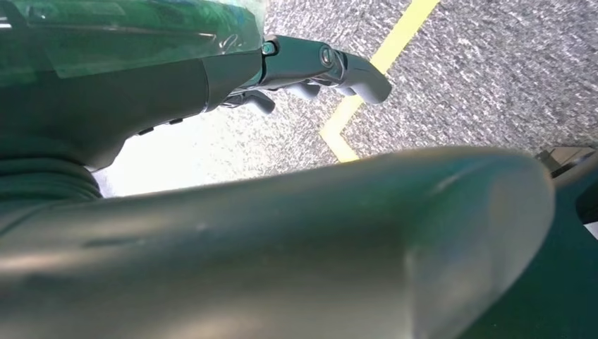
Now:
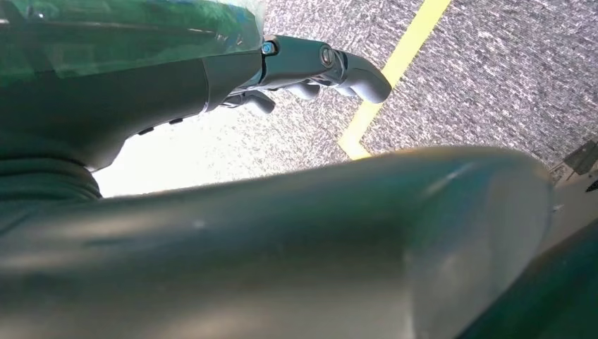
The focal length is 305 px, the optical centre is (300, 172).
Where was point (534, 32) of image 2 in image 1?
[508, 44]
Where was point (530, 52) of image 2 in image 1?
[502, 63]
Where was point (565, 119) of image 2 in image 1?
[526, 129]
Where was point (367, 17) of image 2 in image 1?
[357, 12]
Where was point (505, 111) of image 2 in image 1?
[475, 117]
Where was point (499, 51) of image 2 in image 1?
[475, 59]
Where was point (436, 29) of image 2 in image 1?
[420, 31]
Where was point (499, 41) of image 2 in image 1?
[476, 49]
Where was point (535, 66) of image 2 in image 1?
[506, 76]
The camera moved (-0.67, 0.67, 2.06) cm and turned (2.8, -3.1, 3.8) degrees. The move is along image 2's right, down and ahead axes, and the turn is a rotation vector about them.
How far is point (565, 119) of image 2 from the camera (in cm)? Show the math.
Same point in image 1: (526, 129)
Lens distortion: small
Corrected for the turn = (526, 129) rotated by (-2.8, 3.1, -3.8) degrees = (548, 127)
Disparity in x = 548 - 565 = -17 px
Pixels from centre = 548 - 300 = 248 px
Depth = (focal length * move right - pixels from centre * move ahead) / disparity = (305 * (-0.67) - 248 * 2.06) / (-17) = (-204.35 - 510.88) / (-17) = -715.23 / (-17) = 42.1 cm
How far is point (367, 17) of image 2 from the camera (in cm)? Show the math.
Same point in image 1: (357, 12)
Lens distortion: small
Corrected for the turn = (357, 12) rotated by (-2.8, 3.1, -3.8) degrees = (362, 25)
Disparity in y = 25 - 17 = 8 px, too small to triangulate
Estimated depth: about 63.0 cm
